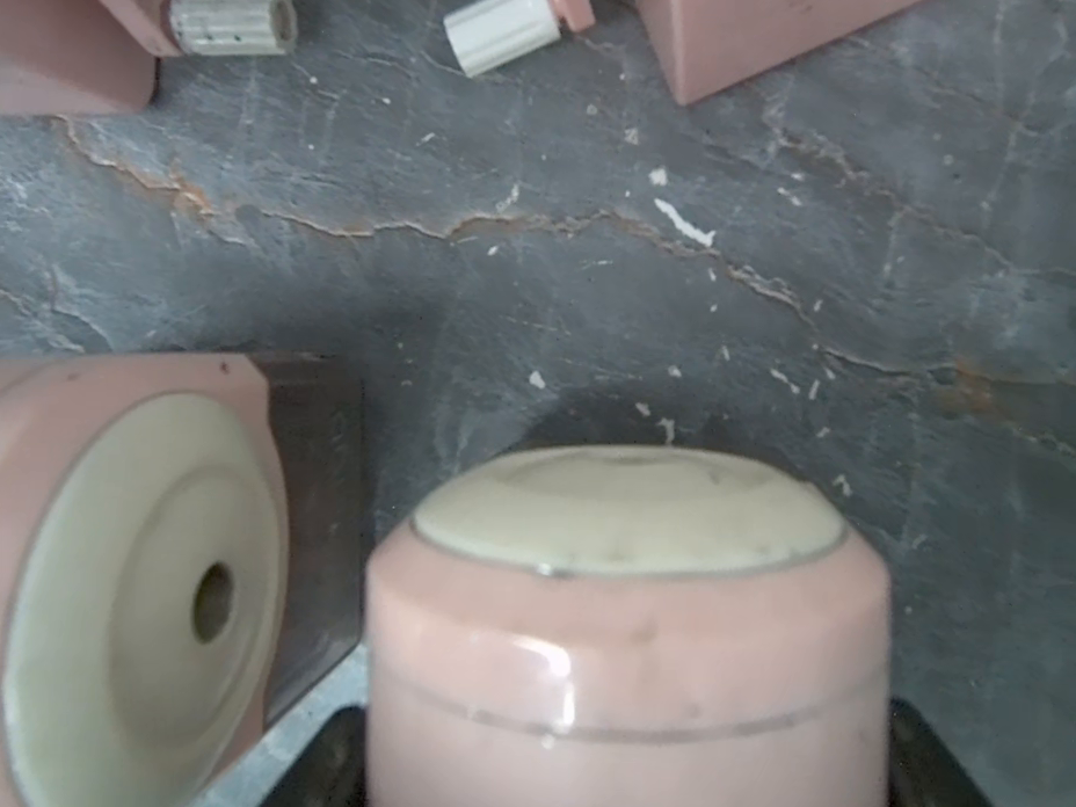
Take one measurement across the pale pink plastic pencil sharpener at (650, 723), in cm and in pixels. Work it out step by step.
Real size ≈ 5.0 cm
Edges: (368, 721), (889, 725)
Size in pixels = √((889 - 368)² + (725 - 721)²) = 521 px
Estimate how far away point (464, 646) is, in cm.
6.7
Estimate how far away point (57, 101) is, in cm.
15.3
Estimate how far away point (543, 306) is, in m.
0.157
